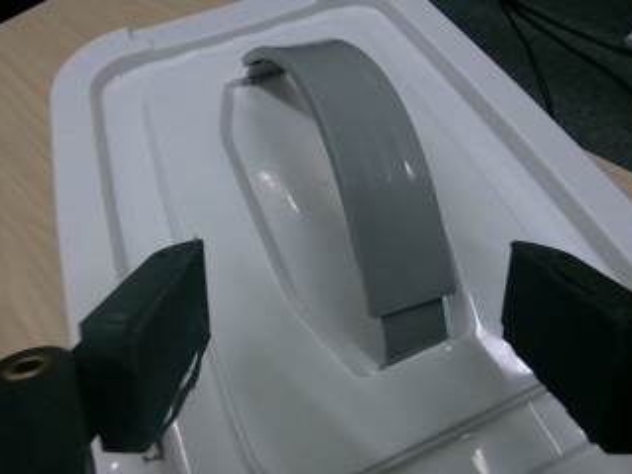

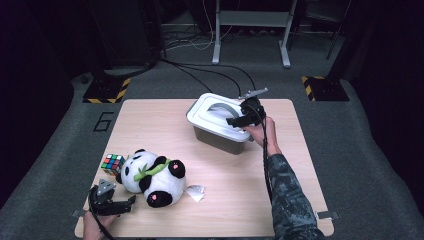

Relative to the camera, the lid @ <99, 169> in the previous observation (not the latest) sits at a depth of 0.150 metres.
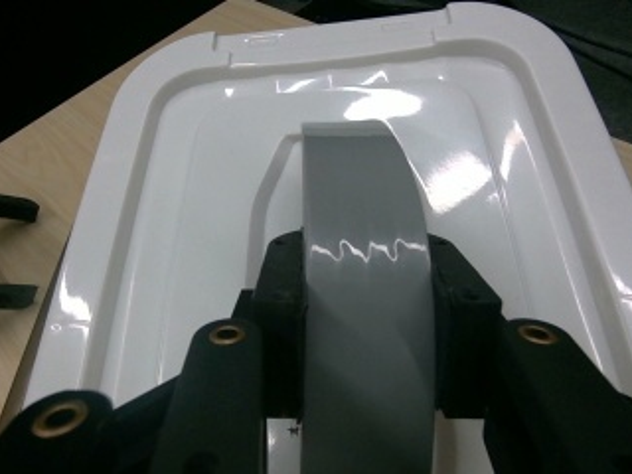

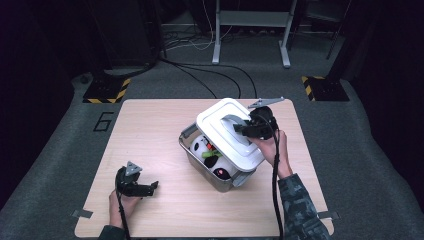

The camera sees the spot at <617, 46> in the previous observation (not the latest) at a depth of 1.409 metres.
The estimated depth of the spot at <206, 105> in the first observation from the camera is 0.165 metres.
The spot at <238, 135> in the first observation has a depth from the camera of 0.156 metres.
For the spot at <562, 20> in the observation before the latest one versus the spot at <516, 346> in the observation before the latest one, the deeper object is the spot at <562, 20> in the observation before the latest one.
